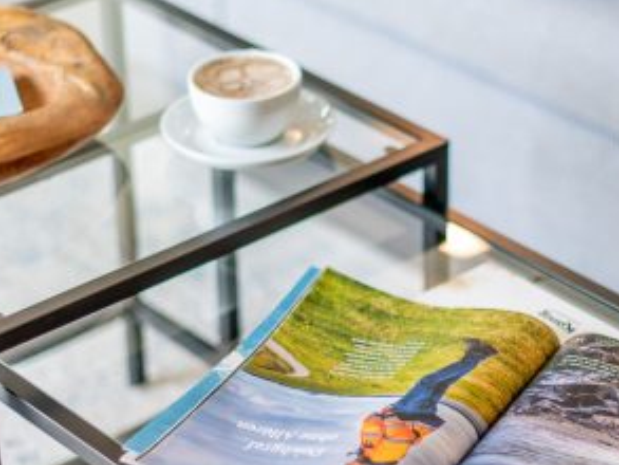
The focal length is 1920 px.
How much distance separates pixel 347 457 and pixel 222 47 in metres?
0.66

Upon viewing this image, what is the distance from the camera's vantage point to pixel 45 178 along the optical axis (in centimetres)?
166

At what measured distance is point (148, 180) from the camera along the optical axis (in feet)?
5.45

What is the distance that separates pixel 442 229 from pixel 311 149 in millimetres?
139

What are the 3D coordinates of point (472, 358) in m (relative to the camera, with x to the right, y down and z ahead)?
(0.12, 0.09, 1.40)

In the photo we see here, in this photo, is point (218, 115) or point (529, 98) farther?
point (529, 98)

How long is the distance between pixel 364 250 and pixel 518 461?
38 centimetres

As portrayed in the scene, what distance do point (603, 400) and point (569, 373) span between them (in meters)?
0.04

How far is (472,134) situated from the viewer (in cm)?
227

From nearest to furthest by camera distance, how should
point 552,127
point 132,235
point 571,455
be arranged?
point 571,455, point 132,235, point 552,127

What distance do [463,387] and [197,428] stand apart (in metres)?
0.19

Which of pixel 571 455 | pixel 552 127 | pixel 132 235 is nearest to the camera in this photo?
pixel 571 455

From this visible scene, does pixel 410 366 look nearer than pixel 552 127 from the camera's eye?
Yes

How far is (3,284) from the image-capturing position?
148 centimetres

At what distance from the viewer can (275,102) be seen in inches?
65.8

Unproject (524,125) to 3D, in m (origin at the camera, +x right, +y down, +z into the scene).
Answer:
(0.25, -0.12, 2.20)

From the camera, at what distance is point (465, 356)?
140 centimetres

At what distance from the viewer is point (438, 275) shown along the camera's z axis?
1.56 meters

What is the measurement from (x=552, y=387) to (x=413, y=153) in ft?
1.12

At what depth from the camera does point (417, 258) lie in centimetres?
159

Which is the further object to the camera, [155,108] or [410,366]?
[155,108]

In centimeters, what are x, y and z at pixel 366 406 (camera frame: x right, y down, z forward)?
(4, 12, 136)

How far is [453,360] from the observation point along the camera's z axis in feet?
4.59
